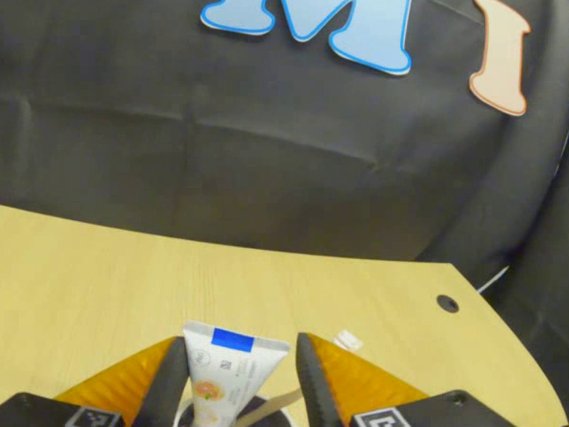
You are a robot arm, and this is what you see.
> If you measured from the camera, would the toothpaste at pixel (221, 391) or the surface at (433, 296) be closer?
I'd say the toothpaste at pixel (221, 391).
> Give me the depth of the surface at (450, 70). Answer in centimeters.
The camera is 52.3 cm from the surface at (450, 70).
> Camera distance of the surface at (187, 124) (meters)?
Maybe 0.502 m.
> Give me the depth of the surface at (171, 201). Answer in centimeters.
Close to 55.7 cm.
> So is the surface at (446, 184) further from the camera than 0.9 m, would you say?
No.
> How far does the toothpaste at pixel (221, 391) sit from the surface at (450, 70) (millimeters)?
Around 719 mm, point to point.
